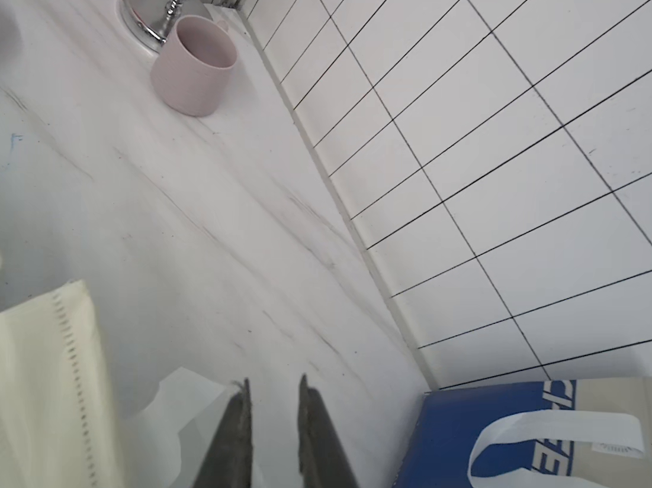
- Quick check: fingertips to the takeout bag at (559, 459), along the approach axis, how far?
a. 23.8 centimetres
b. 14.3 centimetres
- b. 14.3 centimetres
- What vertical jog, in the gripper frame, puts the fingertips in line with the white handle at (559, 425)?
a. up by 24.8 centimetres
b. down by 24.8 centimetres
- b. down by 24.8 centimetres
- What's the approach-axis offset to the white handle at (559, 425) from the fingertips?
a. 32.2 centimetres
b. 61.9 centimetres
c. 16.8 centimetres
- c. 16.8 centimetres
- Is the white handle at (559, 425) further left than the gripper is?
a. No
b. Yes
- a. No
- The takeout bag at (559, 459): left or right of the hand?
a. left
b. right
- b. right
